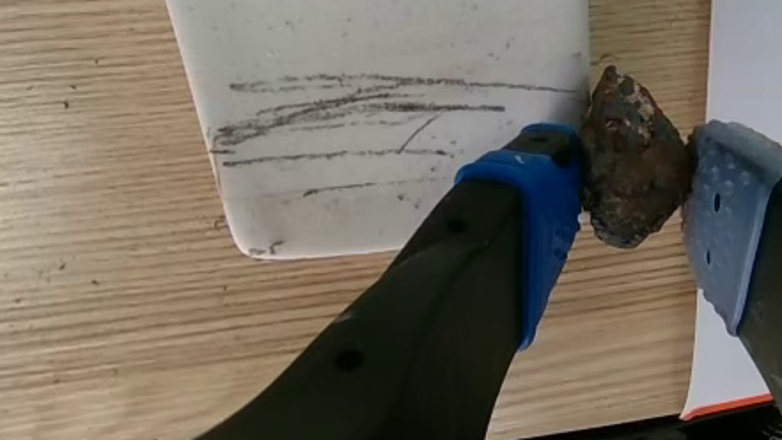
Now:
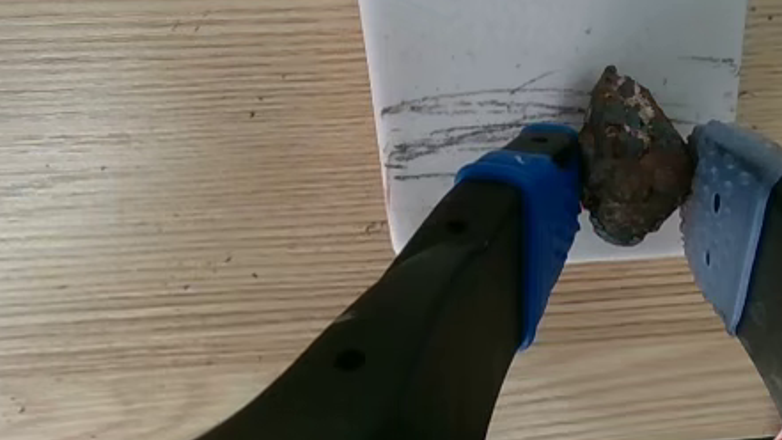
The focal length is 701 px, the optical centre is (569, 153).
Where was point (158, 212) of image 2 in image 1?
out of view
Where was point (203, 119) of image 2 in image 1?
[9, 113]
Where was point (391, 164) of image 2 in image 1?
[216, 149]
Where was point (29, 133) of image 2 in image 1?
out of view
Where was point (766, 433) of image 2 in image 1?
[670, 411]
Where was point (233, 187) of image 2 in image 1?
[56, 186]
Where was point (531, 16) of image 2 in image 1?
out of view
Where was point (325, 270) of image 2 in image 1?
[175, 271]
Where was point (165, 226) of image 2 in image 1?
out of view
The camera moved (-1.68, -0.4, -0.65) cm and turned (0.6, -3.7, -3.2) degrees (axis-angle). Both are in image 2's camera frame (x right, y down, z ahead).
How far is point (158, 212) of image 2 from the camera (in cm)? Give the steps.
In image 1: out of view, so can't triangulate
Depth ≈ 12.8 cm
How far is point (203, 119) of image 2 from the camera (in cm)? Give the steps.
In image 1: (9, 113)
Lens distortion: too large to triangulate
Depth ≈ 12.0 cm
